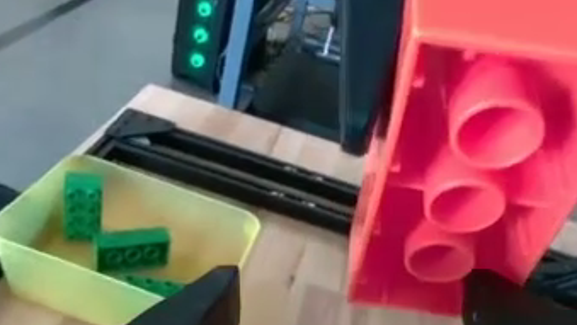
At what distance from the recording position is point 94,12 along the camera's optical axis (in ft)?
9.86

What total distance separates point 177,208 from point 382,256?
0.41 m

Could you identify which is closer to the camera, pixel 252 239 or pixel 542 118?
pixel 542 118

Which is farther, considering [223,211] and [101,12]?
[101,12]

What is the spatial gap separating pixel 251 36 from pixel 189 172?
3.583ft

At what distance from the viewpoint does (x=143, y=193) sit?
1.659 feet

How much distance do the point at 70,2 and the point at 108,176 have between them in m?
2.89

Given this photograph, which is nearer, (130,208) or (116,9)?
(130,208)

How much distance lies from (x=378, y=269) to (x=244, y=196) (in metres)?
0.50

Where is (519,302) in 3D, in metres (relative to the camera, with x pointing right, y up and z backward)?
(0.037, -0.022, -0.085)

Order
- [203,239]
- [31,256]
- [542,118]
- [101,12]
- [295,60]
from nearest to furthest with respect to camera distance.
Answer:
[542,118] → [31,256] → [203,239] → [295,60] → [101,12]

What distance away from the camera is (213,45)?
92.93 inches

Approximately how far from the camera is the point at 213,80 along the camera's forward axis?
2.44 metres

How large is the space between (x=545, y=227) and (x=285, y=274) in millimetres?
443

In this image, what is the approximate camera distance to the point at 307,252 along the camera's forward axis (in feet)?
1.84

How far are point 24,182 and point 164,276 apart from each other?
1502mm

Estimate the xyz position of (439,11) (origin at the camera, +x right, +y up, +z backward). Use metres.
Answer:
(0.021, 0.021, -0.077)

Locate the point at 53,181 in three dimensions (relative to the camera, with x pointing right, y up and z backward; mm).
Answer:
(-198, -17, -473)

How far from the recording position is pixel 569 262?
0.57 meters

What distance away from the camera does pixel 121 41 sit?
2781 mm

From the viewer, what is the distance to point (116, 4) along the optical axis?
3.16 metres

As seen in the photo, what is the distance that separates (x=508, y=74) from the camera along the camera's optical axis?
0.08 metres

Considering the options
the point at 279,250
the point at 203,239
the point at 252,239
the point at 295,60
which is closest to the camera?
the point at 252,239
